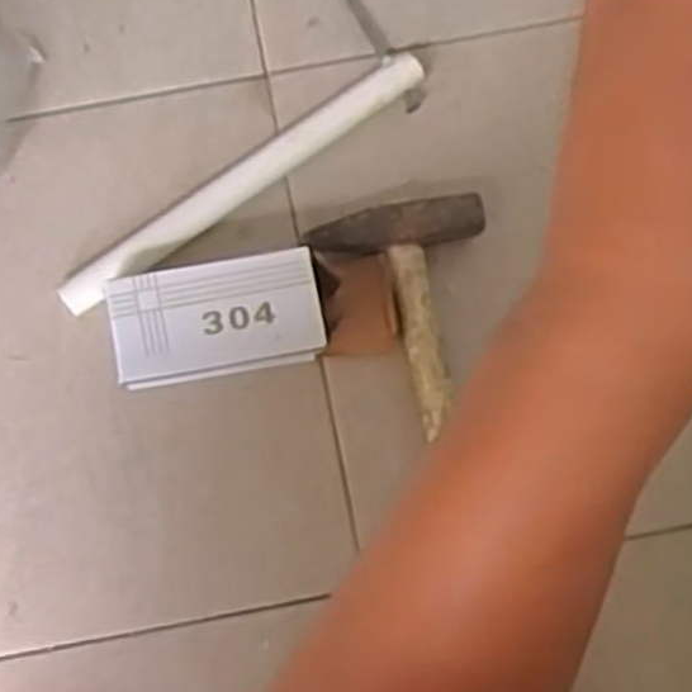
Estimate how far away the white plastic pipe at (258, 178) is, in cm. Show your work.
Endpoints: (63, 306), (421, 60)
Actual span: about 24.5 cm
Apparent span = sqrt((421 - 63)^2 + (306 - 60)^2) = 434 px
Focal length: about 1020 px
Depth = focal length * actual span / apparent span = 1020 * 24.5 / 434 = 57.6 cm
